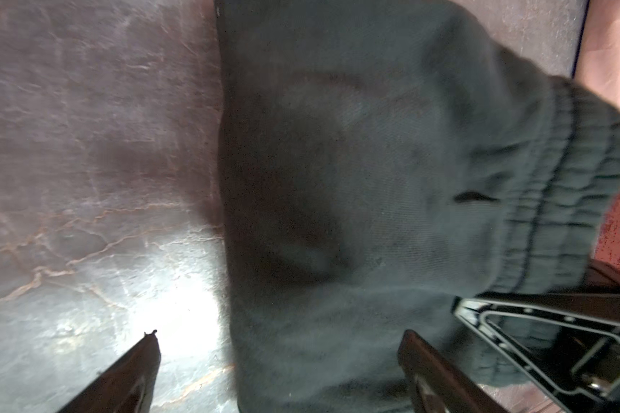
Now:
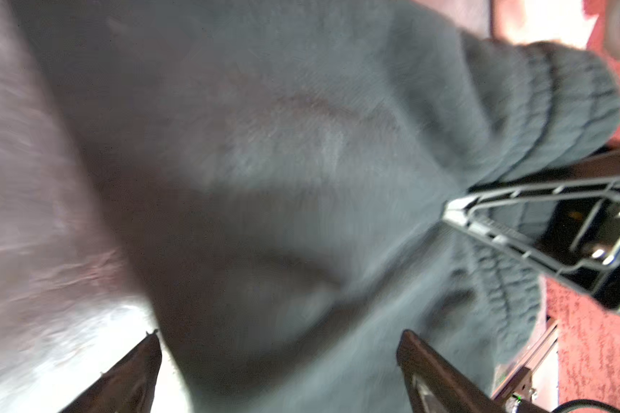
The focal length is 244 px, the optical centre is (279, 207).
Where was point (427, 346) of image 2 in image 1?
on the gripper
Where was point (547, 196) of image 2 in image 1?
moved
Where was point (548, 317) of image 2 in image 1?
hidden
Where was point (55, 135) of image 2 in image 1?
[219, 127]
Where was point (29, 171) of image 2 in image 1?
[199, 151]
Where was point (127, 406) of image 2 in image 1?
on the gripper
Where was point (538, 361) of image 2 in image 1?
out of view
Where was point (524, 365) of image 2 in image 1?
out of view
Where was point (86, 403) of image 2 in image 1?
on the gripper
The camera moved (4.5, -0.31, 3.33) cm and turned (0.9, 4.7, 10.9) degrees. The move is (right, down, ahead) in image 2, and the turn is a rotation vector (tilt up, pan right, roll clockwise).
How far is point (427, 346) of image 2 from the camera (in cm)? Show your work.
Match in image 1: it moves with the camera, so can't triangulate
Depth by eye ~ 8.2 cm
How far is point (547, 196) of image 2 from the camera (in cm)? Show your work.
Match in image 1: it moved, so can't triangulate
Depth by eye ~ 10.9 cm
